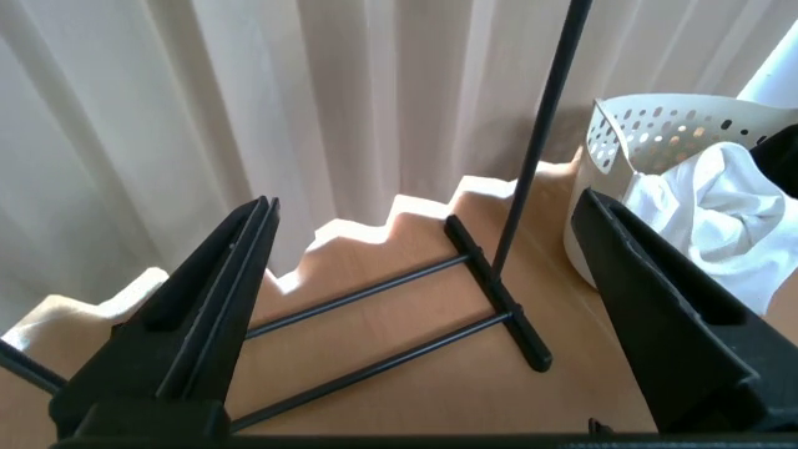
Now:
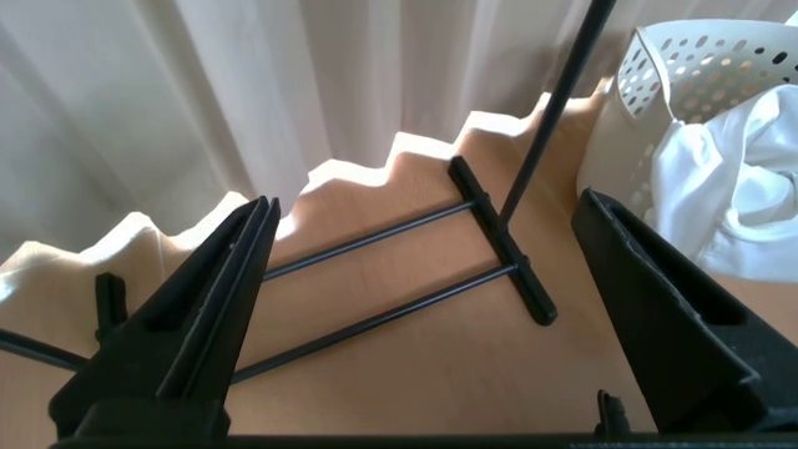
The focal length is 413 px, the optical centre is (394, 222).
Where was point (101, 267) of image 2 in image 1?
[116, 320]
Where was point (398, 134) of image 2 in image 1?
[397, 196]
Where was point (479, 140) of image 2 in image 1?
[472, 201]
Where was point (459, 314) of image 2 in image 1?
[457, 361]
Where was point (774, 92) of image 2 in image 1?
[718, 149]
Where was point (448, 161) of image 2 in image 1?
[443, 220]
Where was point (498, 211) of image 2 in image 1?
[490, 262]
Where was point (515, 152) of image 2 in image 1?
[505, 211]
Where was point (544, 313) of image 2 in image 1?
[539, 359]
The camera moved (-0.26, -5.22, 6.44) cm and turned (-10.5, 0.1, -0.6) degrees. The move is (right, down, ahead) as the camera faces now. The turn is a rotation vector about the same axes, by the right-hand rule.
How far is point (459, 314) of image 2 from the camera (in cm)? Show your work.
In image 1: (457, 361)
Lens distortion: small
With the camera's turn undone = (457, 361) rotated by (10.5, -0.1, 0.6) degrees = (453, 281)
Parallax in y = 281 − 314 = -33 px
Pixels from centre = 281 − 222 = 59 px
Depth = (focal length × move down − pixels from centre × move ahead) ÷ parallax = (413 × (-5.22) − 59 × 6.44) ÷ (-33) = (-2155.86 − 379.96) ÷ (-33) = -2535.82 ÷ (-33) = 76.8 cm
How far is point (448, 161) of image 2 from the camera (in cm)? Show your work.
In image 1: (443, 220)
Lens distortion: small
With the camera's turn undone = (443, 220) rotated by (10.5, -0.1, 0.6) degrees = (444, 144)
Parallax in y = 144 − 161 = -17 px
Pixels from centre = 144 − 222 = -78 px
Depth = (focal length × move down − pixels from centre × move ahead) ÷ parallax = (413 × (-5.22) − (-78) × 6.44) ÷ (-17) = (-2155.86 − (-502.32)) ÷ (-17) = -1653.54 ÷ (-17) = 97.3 cm
